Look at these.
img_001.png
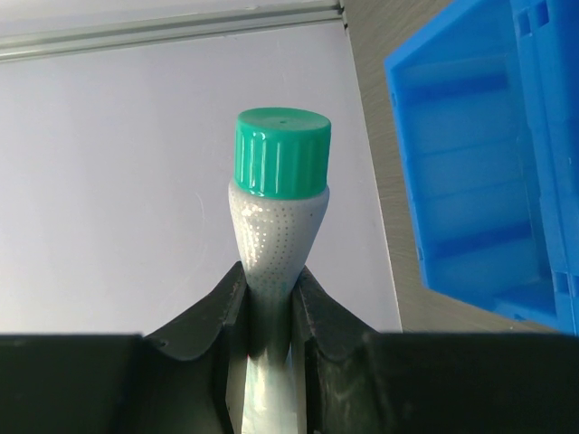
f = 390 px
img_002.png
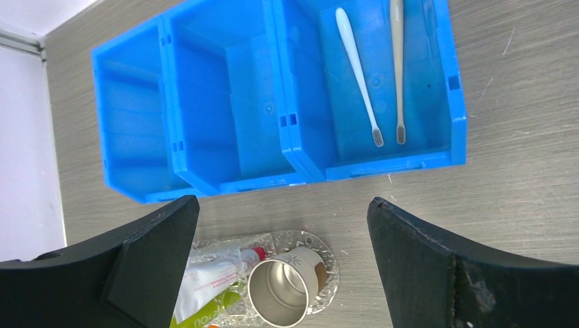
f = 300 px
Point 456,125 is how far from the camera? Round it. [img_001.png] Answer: 34 cm or so.
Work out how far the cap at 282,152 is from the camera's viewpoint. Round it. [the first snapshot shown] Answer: Approximately 10 cm.
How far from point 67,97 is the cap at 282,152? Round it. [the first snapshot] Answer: It comes to 69 cm.
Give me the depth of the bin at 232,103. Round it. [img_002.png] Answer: I'd estimate 46 cm.
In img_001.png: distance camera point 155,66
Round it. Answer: About 67 cm.
